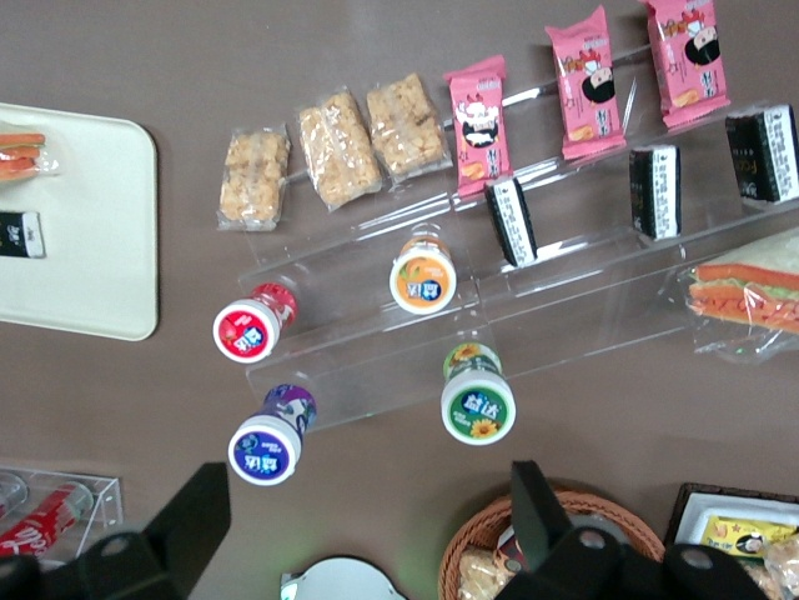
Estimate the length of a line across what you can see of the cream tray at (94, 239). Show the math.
True size ≈ 26.8 cm
Edges: (78, 114), (78, 331)
Size in pixels = 331 − 114 = 217 px
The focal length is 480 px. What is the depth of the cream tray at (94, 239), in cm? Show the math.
Depth = focal length × true size / size in pixels = 480 × 26.8 / 217 = 59.3 cm
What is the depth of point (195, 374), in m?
0.626
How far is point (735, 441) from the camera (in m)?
0.597
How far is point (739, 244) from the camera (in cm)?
39.9
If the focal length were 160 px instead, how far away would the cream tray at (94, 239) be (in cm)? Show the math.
Depth = focal length × true size / size in pixels = 160 × 26.8 / 217 = 19.8 cm
